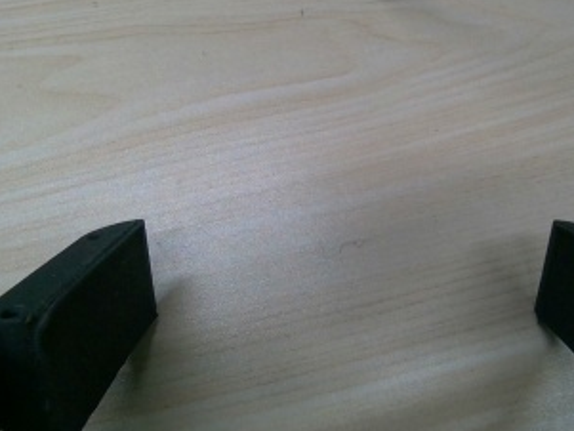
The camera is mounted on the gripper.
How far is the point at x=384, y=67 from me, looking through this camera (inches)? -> The depth is 5.7 in.
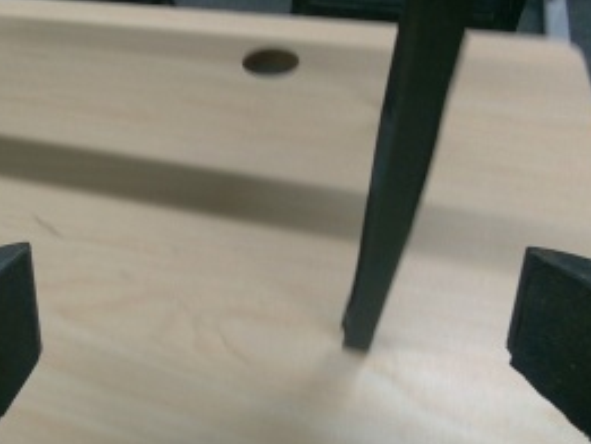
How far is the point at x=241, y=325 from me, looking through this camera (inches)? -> The depth is 9.8 in.
